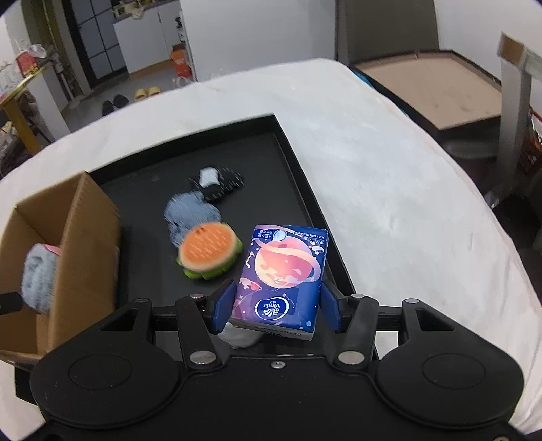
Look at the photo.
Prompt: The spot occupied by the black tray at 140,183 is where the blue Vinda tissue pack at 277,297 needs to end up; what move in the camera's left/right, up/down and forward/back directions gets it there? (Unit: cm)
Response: Left by 20.0 centimeters, up by 9.6 centimeters, forward by 20.3 centimeters

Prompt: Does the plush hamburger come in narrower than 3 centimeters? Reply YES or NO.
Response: NO

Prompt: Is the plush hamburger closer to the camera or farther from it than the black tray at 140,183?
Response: Closer

